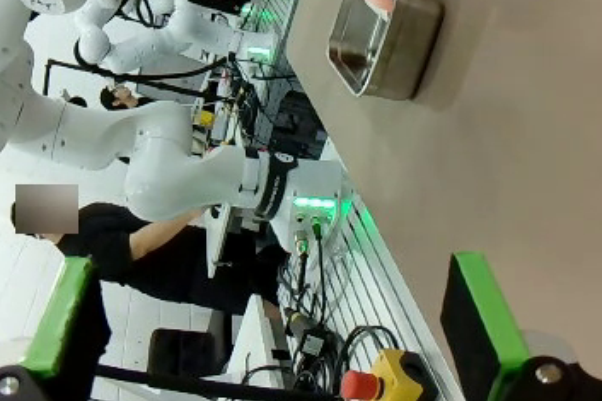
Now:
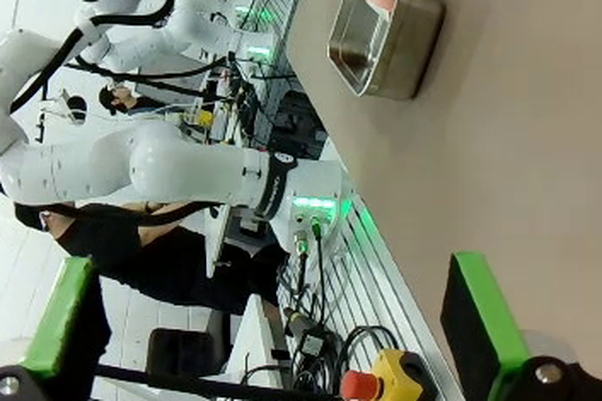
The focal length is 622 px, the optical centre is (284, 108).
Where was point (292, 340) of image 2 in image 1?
[293, 340]
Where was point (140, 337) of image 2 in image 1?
[141, 337]
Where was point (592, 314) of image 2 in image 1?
[592, 314]
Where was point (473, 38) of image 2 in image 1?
[472, 38]
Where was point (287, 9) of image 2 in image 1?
[287, 9]
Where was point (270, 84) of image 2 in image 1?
[270, 84]
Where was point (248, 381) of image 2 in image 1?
[248, 381]
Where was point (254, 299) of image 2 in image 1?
[255, 299]
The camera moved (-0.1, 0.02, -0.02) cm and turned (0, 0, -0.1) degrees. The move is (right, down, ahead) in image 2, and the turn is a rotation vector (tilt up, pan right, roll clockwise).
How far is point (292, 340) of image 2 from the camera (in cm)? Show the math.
In image 1: (293, 340)
Lens distortion: too large to triangulate
Depth by eye ≈ 114.9 cm
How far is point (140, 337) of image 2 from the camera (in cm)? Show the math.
In image 1: (141, 337)
Lens distortion: too large to triangulate
Depth by eye ≈ 345.0 cm
